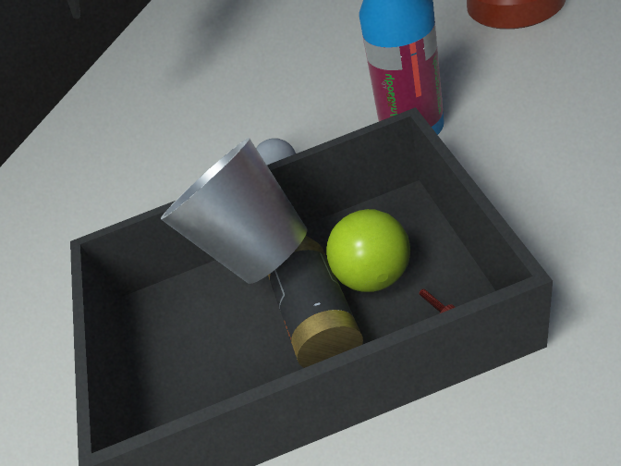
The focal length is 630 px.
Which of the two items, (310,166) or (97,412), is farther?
(310,166)

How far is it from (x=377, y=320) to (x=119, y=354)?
0.662ft

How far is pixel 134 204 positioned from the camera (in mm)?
632

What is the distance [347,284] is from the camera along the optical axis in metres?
0.461

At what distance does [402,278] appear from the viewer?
19.34 inches

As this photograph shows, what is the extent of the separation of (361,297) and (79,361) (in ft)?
0.688

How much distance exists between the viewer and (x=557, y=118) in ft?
1.890

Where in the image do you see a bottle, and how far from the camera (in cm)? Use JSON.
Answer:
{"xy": [313, 305], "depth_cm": 43.3}

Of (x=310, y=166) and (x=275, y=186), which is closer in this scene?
(x=275, y=186)

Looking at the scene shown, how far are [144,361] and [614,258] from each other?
1.201ft

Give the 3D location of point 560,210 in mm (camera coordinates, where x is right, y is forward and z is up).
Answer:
(201, 505, 18)

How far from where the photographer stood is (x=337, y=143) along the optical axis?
19.90 inches

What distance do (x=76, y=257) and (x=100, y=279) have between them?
0.033 metres

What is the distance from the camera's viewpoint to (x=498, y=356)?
417 millimetres

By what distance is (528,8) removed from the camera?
66.3 centimetres

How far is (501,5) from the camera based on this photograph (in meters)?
0.666

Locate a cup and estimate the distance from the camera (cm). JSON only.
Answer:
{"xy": [239, 215], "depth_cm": 41.3}

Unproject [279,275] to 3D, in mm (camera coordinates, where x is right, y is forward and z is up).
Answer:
(-23, 465, -32)
